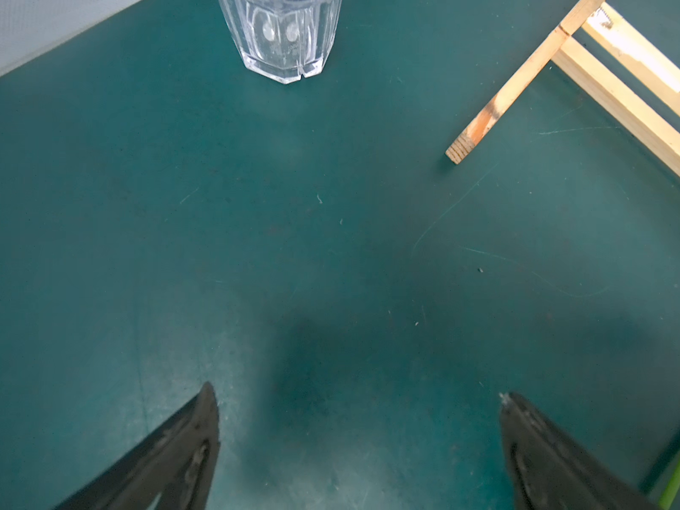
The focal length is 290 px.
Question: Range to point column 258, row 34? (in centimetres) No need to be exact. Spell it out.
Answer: sixteen centimetres

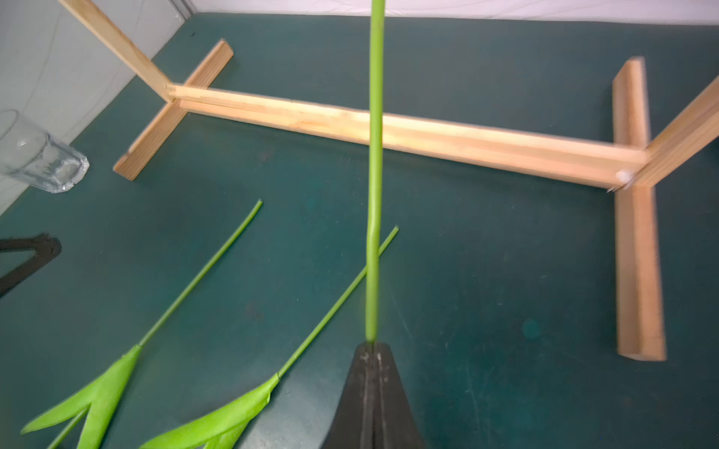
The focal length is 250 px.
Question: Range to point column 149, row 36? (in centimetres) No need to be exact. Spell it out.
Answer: fifty-four centimetres

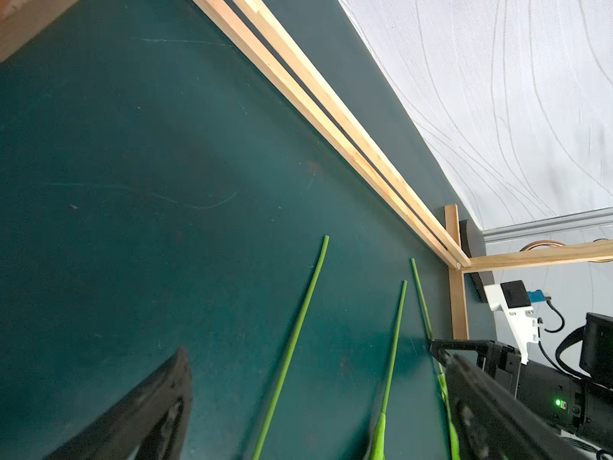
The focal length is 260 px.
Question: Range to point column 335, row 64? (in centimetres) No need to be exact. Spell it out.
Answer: thirty-four centimetres

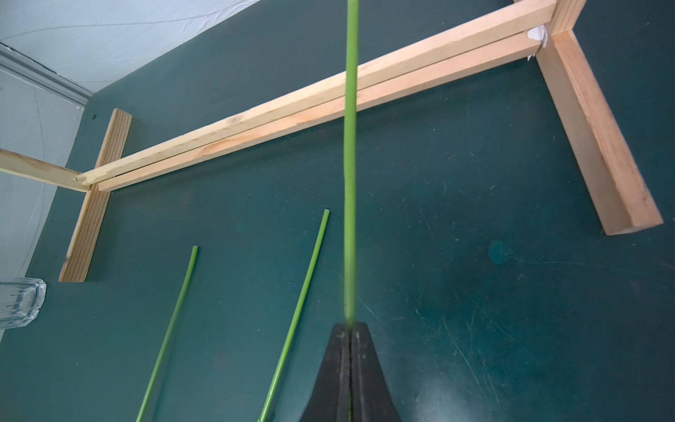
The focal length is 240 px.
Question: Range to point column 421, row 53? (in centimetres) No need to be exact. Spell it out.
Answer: nineteen centimetres

